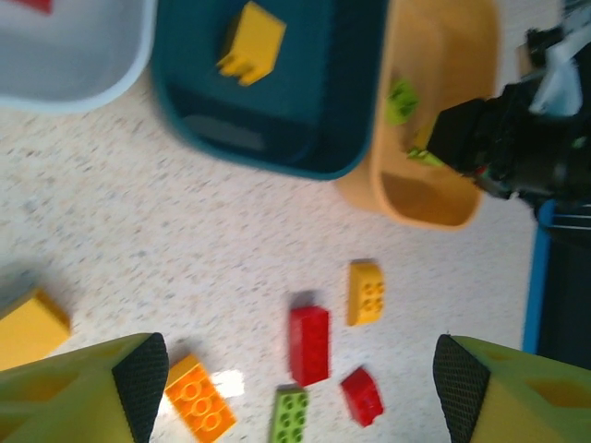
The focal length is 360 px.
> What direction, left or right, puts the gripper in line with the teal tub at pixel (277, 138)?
left
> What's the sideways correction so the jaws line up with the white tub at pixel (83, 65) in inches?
left: 5.5 in
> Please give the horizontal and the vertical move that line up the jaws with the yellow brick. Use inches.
left: 1.4 in / up: 2.8 in
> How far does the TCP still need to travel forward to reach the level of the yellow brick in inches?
8.4 in
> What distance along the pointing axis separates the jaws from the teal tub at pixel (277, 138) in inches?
9.2 in
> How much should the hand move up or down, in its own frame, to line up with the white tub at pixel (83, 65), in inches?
up: 2.3 in
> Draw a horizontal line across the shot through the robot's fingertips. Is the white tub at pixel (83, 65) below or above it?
above
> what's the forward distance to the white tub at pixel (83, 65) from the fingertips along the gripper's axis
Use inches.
7.0 in
